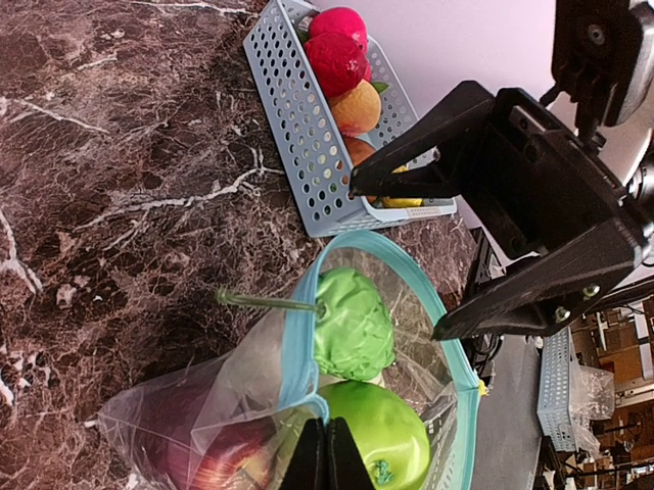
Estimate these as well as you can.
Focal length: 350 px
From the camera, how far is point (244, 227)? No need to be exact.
299 millimeters
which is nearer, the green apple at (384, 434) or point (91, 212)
the green apple at (384, 434)
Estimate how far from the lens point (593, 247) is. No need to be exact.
96 millimeters
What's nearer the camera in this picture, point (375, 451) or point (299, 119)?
point (375, 451)
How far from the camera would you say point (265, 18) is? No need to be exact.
344 millimeters
